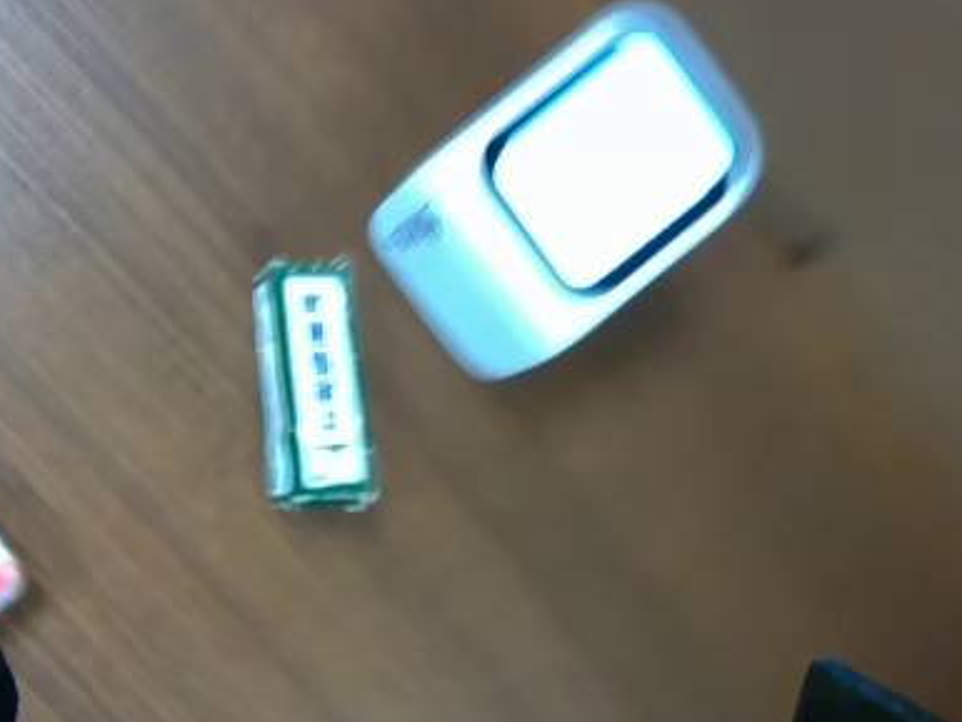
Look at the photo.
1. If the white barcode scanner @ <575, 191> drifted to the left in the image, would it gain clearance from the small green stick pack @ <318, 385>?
no
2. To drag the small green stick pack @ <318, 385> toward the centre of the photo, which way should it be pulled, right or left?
right
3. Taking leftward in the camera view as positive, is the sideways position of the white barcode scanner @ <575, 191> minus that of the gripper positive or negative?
negative
